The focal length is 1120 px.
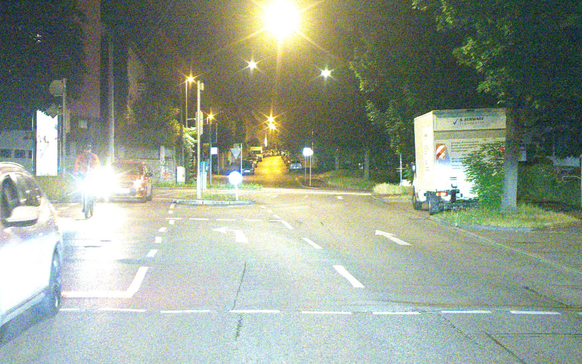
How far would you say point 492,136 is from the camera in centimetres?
3152

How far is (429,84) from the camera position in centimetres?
4279

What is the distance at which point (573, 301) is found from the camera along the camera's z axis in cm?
1305

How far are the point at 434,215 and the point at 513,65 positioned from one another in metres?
7.63

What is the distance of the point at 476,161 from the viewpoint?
96.9ft

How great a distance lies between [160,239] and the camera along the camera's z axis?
2151 cm

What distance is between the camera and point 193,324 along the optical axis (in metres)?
10.7

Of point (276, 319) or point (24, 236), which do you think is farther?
point (276, 319)

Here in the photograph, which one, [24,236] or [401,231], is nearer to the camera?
[24,236]

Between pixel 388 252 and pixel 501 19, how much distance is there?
9.69m

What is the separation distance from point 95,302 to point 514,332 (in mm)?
4548

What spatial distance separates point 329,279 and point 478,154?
17391 millimetres

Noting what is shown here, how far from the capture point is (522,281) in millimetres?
15000

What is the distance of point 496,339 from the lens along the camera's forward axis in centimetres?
988

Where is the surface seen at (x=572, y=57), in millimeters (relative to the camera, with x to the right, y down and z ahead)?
(6476, -2843, 25744)

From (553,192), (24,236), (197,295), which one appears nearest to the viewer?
(24,236)

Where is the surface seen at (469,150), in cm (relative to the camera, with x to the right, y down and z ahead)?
(503, -87, 3154)

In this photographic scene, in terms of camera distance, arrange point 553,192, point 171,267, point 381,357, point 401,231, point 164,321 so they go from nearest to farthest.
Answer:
point 381,357 → point 164,321 → point 171,267 → point 401,231 → point 553,192

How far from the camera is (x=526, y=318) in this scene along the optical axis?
11192 mm

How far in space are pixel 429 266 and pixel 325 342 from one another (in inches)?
297

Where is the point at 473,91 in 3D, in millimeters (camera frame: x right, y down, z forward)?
(7085, -3472, 43375)

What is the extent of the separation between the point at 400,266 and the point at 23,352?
29.7ft

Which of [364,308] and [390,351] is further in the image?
[364,308]
